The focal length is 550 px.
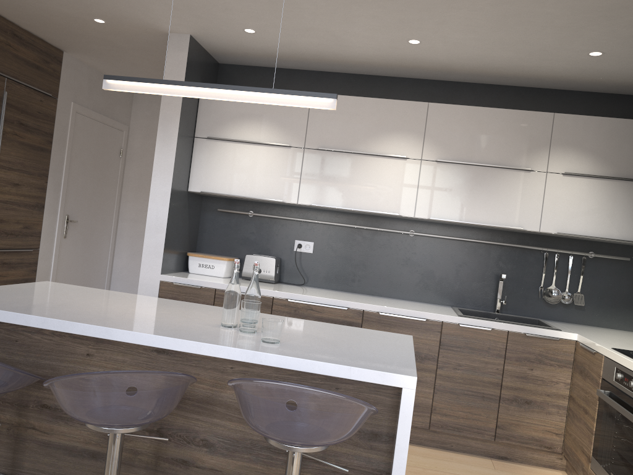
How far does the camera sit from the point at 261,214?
13.8ft

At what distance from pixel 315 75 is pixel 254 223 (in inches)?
48.5

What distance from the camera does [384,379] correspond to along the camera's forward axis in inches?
67.6

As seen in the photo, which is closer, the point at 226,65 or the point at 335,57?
the point at 335,57

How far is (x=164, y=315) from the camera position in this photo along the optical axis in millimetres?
2217

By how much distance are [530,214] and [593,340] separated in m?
0.92

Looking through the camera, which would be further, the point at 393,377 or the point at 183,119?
the point at 183,119

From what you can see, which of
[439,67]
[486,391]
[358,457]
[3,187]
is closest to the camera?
[358,457]

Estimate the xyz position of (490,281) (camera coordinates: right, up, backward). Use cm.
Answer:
(126, -32, -398)

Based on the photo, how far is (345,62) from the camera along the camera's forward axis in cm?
392

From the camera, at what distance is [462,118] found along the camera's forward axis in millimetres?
3721

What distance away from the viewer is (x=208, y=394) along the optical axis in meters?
2.01

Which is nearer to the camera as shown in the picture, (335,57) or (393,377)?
(393,377)

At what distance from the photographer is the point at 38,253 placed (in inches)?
179

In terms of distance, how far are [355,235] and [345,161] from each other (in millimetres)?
606

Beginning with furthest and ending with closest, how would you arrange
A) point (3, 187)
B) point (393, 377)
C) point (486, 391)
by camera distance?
point (3, 187), point (486, 391), point (393, 377)

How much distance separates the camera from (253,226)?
4264 mm

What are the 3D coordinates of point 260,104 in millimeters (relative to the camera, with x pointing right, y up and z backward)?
(-402, 953, -3940)

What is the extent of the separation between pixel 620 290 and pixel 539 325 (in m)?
0.66

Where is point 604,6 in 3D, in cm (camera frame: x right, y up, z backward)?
(138, 110, -261)

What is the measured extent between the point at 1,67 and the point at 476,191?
11.3ft

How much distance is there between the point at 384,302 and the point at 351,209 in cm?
67

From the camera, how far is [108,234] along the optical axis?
557 centimetres
